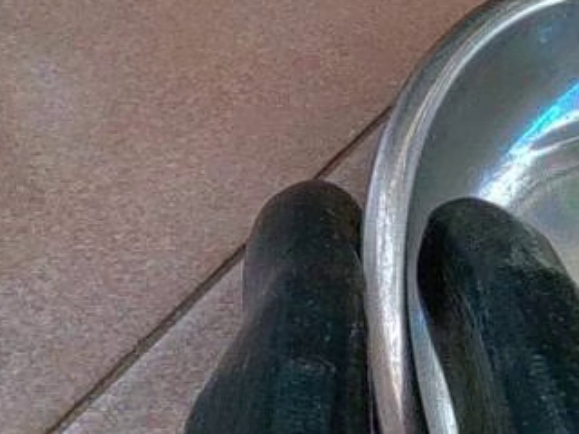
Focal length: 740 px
From where the camera stands, is the surface at (x=192, y=98) or the surface at (x=142, y=331) closer?
A) the surface at (x=142, y=331) B) the surface at (x=192, y=98)
Answer: A
What's the camera depth reading for the surface at (x=317, y=55)?
A) 16.4 cm B) 10.7 cm C) 7.0 cm
Answer: A
Taking depth into account, what's the distance between the surface at (x=257, y=131) and the surface at (x=40, y=210)?
A) 1.6 cm B) 2.7 cm C) 1.0 cm D) 4.4 cm
Answer: D
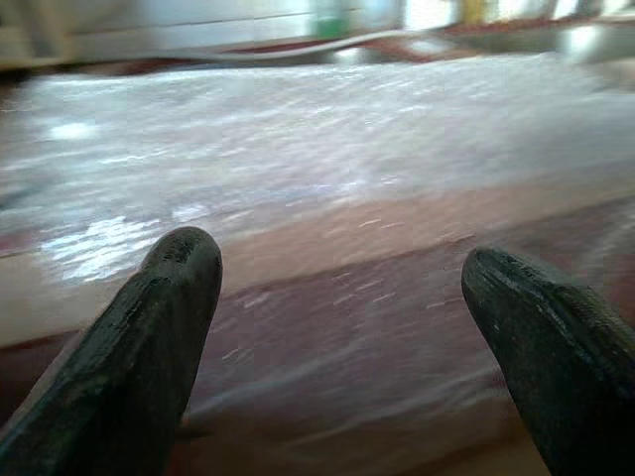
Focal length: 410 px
From where the camera stands, is the surface at (x=572, y=188) or the surface at (x=533, y=403) closer?
A) the surface at (x=572, y=188) B) the surface at (x=533, y=403)
Answer: B
What's the camera depth reading for the surface at (x=397, y=128)?
A) 6.0 cm B) 2.9 cm C) 12.6 cm D) 26.5 cm
Answer: D
Taking depth into account, what's the distance between the surface at (x=572, y=188) and the surface at (x=194, y=118)?
A) 28.0 cm B) 49.2 cm C) 15.9 cm D) 9.1 cm
Answer: A
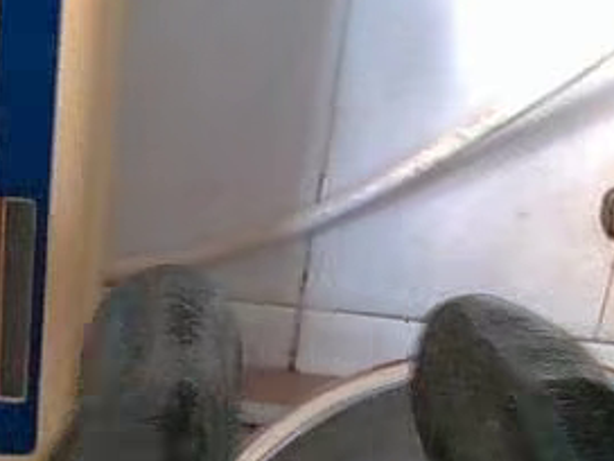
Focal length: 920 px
From where the camera stands, is the surface at (x=585, y=398) or the surface at (x=420, y=281) closer?
A) the surface at (x=420, y=281) B) the surface at (x=585, y=398)
Answer: B
What's the camera depth reading for the surface at (x=23, y=89)?
A) 45.9 cm B) 79.5 cm C) 137.6 cm D) 26.5 cm
Answer: D
Taking depth into account, what's the distance between the surface at (x=32, y=96) and the surface at (x=23, y=89), in centimeters?
Answer: 0.3 cm
